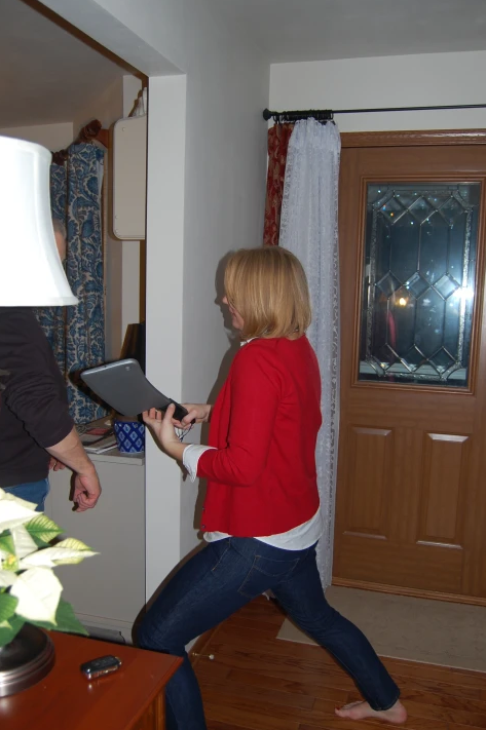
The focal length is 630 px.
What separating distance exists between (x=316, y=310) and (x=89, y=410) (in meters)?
1.17

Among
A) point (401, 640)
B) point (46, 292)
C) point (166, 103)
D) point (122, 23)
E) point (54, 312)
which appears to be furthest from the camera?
point (54, 312)

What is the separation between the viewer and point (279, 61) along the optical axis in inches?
115

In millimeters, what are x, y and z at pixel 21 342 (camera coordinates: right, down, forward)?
(-517, -52, 1478)

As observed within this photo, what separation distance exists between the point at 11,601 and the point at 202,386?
5.57 ft

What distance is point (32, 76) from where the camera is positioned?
9.99 ft

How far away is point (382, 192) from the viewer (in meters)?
2.90

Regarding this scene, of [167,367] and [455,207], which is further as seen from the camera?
[455,207]

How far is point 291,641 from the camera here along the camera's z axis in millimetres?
2497

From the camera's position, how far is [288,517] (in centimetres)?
155

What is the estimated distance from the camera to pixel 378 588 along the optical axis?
9.79 ft

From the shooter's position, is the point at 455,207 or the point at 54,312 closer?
the point at 455,207

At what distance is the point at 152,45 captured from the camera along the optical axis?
1.84m

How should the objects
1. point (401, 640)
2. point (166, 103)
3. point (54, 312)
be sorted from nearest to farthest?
1. point (166, 103)
2. point (401, 640)
3. point (54, 312)

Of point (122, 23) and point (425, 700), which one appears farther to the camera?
point (425, 700)

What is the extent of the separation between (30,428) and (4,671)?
2.23ft

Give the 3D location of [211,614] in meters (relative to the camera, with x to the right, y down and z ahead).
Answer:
(-0.08, 0.62, 1.55)

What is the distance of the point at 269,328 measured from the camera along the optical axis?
5.06ft

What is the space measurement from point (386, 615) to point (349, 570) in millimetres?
344

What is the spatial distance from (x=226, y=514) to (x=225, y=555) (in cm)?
10

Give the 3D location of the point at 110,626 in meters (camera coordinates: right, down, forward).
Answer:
(-0.51, 1.00, 2.40)

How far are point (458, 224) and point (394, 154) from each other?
0.43 metres

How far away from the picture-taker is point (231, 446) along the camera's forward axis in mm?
1446
